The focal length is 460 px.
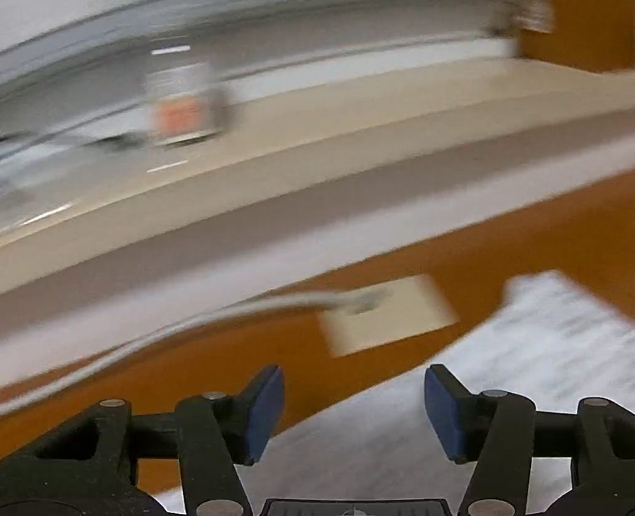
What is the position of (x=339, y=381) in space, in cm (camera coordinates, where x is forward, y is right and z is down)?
(24.5, 1.2, 6.7)

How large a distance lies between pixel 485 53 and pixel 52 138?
388 mm

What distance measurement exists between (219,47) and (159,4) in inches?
2.40

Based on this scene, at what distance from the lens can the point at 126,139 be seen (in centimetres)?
28.3

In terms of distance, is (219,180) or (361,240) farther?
(361,240)

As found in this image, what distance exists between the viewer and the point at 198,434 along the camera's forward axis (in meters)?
0.083

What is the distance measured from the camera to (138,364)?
0.905 feet

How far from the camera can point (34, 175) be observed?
266 millimetres

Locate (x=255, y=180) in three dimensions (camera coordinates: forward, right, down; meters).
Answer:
(0.240, -0.033, -0.040)

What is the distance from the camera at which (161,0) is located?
266mm

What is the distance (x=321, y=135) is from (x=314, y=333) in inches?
4.60

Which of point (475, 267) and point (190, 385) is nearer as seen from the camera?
point (190, 385)

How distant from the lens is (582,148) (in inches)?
14.46

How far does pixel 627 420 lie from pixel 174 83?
10.55 inches

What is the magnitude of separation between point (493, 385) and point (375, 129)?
15.0 centimetres

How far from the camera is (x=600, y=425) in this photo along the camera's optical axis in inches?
2.97

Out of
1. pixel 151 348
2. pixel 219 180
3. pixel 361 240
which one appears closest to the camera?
pixel 219 180

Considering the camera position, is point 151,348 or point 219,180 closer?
point 219,180

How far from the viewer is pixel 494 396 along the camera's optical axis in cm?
9.7

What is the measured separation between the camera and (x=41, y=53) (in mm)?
246

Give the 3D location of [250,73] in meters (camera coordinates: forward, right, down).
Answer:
(0.336, -0.054, -0.142)

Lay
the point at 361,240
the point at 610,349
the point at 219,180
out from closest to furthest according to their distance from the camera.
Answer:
the point at 610,349 < the point at 219,180 < the point at 361,240

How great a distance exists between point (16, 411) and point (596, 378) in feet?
1.120
